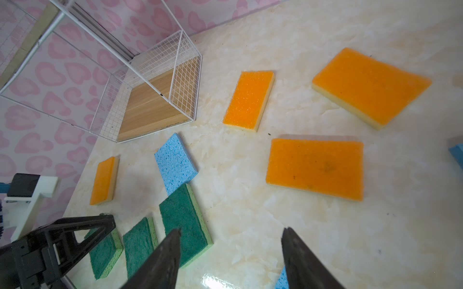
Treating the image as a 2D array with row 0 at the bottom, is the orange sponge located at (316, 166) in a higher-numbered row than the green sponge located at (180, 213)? yes
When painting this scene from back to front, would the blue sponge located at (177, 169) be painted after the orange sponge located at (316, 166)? no
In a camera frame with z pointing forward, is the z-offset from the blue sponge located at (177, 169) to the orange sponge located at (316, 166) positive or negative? negative
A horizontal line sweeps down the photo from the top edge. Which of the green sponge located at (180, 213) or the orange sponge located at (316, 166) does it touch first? the orange sponge
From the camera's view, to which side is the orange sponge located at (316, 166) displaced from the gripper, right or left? right
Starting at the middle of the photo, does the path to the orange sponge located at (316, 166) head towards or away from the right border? towards
